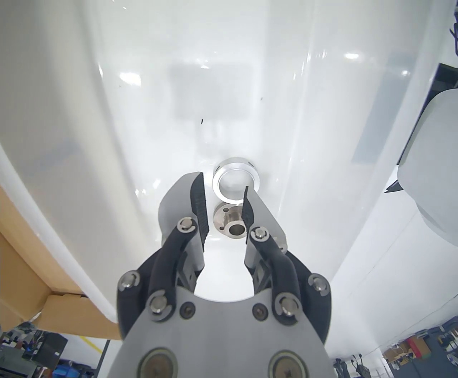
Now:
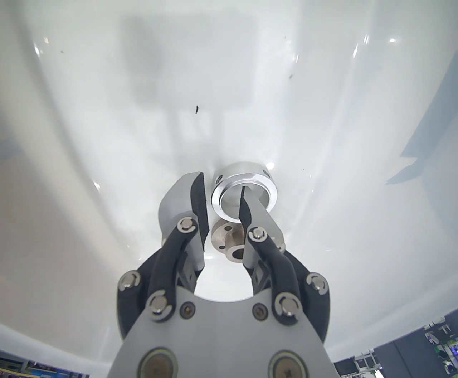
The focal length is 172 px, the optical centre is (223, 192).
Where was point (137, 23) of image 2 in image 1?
[167, 70]
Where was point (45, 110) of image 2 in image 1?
[104, 121]
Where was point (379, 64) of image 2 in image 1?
[322, 87]
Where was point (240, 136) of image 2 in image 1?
[232, 138]
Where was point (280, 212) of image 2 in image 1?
[266, 198]
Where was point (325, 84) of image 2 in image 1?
[285, 102]
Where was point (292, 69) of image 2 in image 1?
[262, 94]
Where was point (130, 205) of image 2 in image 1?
[153, 191]
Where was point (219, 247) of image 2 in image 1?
[219, 228]
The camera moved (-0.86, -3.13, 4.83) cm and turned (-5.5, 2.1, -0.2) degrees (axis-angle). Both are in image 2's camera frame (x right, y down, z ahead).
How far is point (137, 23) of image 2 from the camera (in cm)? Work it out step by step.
Match in image 1: (167, 70)
Lens distortion: too large to triangulate
Depth ~ 7.4 cm
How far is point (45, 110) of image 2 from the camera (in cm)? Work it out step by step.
Match in image 1: (104, 121)
Lens distortion: too large to triangulate
Depth ~ 9.3 cm
